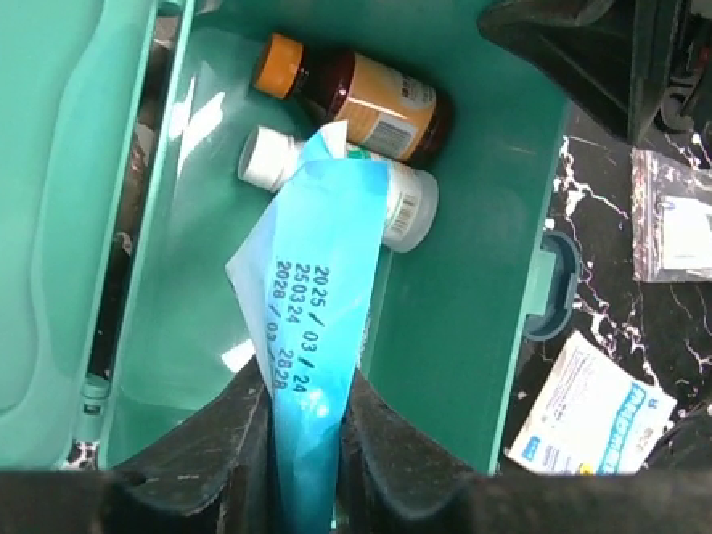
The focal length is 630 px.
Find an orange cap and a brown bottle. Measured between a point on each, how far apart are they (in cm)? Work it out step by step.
Orange cap: at (278, 66), depth ~ 30.6 cm
Brown bottle: at (399, 116), depth ~ 31.6 cm
Offset across the image ~ 6.4 cm
Depth offset = 31.6 - 30.6 = 1.0 cm
Total distance = sqrt(offset across the image**2 + depth offset**2) = sqrt(6.4**2 + 1.0**2) = 6.5 cm
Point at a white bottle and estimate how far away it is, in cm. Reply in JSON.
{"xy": [267, 164], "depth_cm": 30.7}
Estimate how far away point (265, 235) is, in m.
0.114
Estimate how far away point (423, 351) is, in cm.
31.7
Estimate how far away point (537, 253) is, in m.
0.257
